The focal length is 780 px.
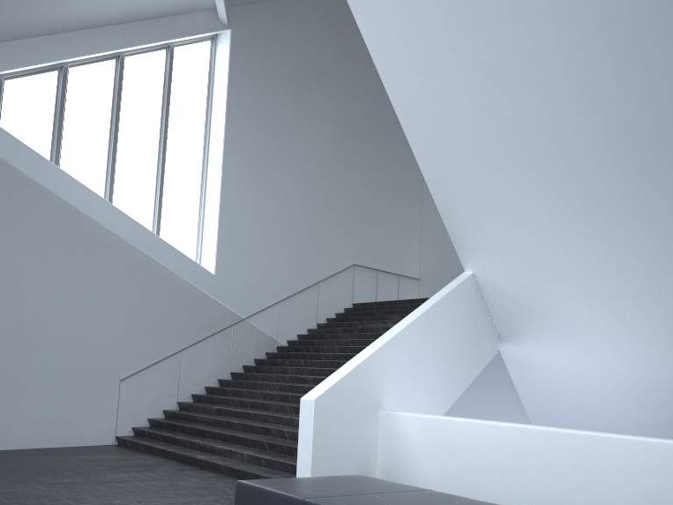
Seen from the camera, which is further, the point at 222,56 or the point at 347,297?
the point at 347,297

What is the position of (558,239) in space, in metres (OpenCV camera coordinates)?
(3.53, -0.20, 12.36)

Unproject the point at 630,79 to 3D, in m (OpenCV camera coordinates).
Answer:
(3.35, -1.98, 8.94)

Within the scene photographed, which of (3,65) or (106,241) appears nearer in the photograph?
(3,65)

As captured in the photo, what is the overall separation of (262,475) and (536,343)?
23.4ft

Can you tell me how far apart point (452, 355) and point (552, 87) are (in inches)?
233

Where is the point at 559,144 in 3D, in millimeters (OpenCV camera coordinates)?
(3042, -1471, 10657)

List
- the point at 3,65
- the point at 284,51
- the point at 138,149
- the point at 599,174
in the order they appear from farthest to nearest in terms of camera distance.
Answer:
1. the point at 284,51
2. the point at 138,149
3. the point at 3,65
4. the point at 599,174

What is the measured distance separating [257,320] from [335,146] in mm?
5671

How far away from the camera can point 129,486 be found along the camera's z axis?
10.3 metres

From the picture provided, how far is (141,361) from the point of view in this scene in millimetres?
16137

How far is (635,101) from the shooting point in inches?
359

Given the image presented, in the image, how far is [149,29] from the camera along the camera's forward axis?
55.3 feet

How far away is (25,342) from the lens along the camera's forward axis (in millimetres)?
14184

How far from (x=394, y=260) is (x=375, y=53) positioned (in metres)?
11.9

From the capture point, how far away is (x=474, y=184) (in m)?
12.9

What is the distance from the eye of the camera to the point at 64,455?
13403mm

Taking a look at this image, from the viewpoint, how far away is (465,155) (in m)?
12.5

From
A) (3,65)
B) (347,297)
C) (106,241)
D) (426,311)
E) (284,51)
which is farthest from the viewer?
(347,297)

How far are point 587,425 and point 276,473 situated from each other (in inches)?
339

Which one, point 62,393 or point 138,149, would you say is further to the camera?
point 138,149

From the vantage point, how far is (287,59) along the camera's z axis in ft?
66.6

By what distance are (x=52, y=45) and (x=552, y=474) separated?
467 inches
